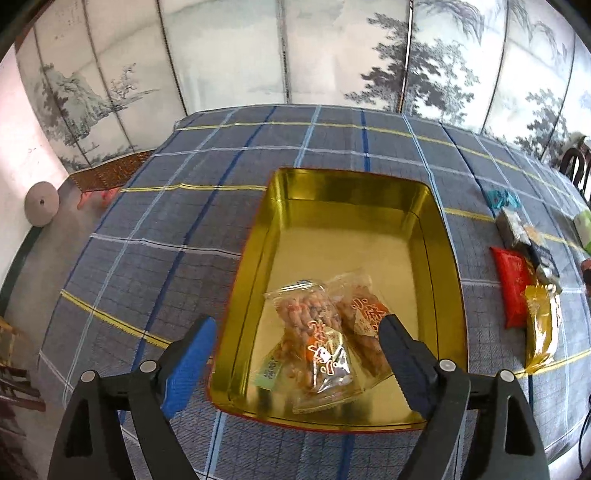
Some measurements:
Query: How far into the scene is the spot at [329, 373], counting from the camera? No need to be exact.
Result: Roughly 14 centimeters.
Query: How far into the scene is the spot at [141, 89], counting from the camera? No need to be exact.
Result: Roughly 82 centimeters.
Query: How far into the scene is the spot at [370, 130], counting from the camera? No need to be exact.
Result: Roughly 41 centimeters.
